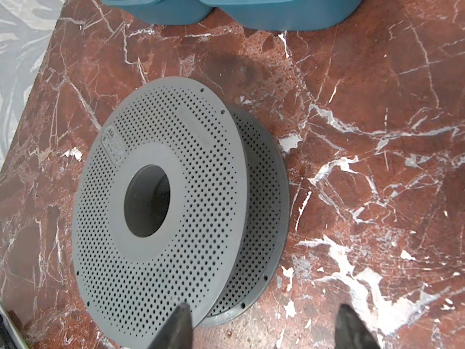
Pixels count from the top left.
To bring the tool in line with the blue bin at (308, 8), nudge it right.
Measured sideways from the fingers, the position of the grey perforated spool at (266, 233) is 0.3 inches right.
Along where the gripper points, the separation between its tips and the grey perforated spool at (266, 233) is 5.5 inches.
The approach depth from the fingertips to the blue bin at (308, 8) is about 7.5 inches.
